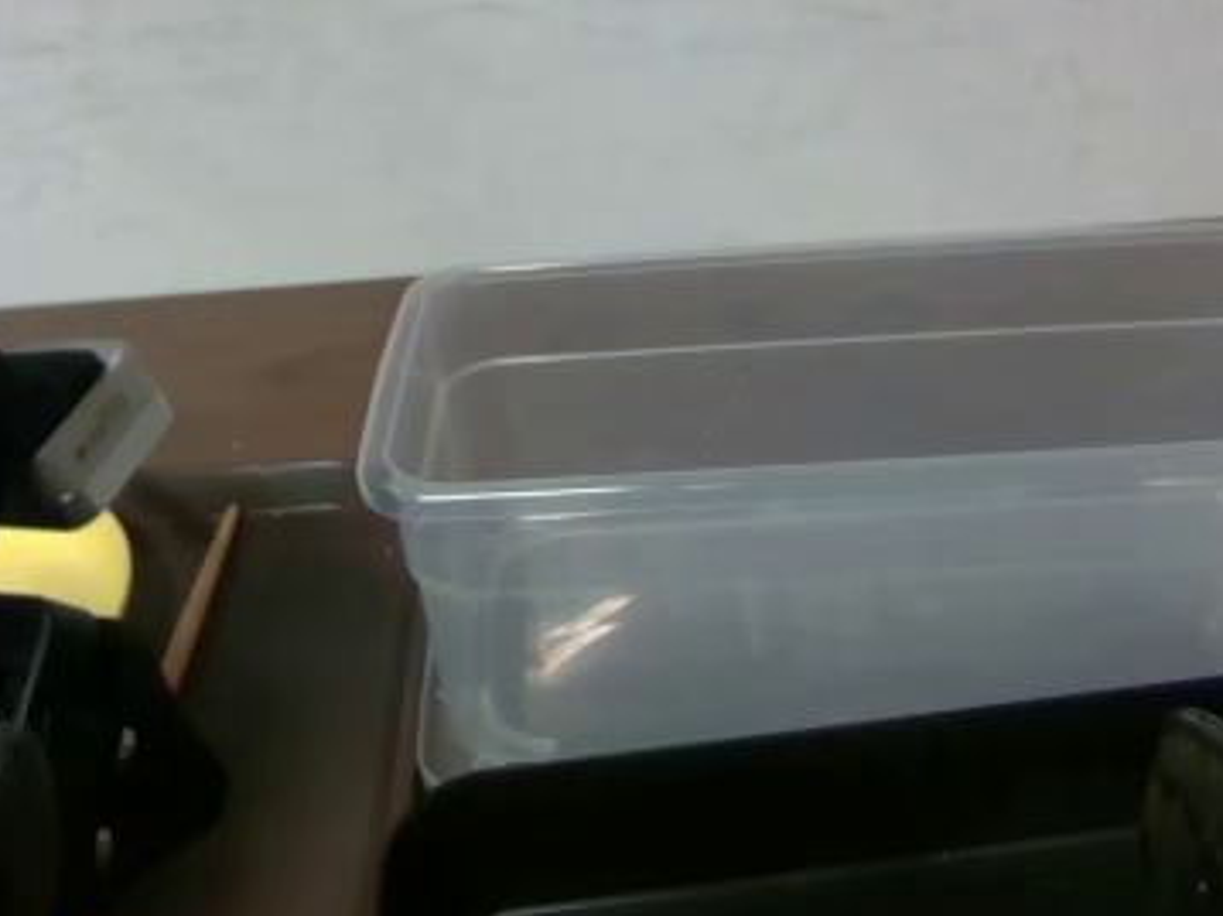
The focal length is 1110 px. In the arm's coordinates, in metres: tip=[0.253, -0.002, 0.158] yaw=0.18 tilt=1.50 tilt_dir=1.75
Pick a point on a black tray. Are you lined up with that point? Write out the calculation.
Black tray: pixel (872, 876)
Where the gripper would land if lowered vertically: below the picture
Gap right in the picture ≈ 0.058 m
Gap up in the picture ≈ 0.117 m
Picture right, in the arm's axes = (cos(yaw), sin(yaw)) = (cos(0.18), sin(0.18)) = (0.984, 0.179)
Picture up, in the arm's axes = (-sin(yaw), cos(yaw)) = (-0.179, 0.984)
Move = gap right · picture right + gap up · picture up = 0.058 · (0.984, 0.179) + 0.117 · (-0.179, 0.984) = (0.036, 0.126) m
Target = tip + move = (0.253, -0.002) + (0.036, 0.126) = (0.289, 0.124) m
Length of the move = √(0.036² + 0.126²) = 0.131 m
Lined up (within 0.02 m)? 0.131 ≥ 0.02, so no
